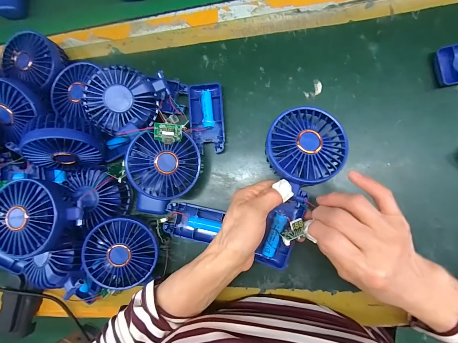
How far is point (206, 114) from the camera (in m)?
0.32
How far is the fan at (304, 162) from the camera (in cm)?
26.1
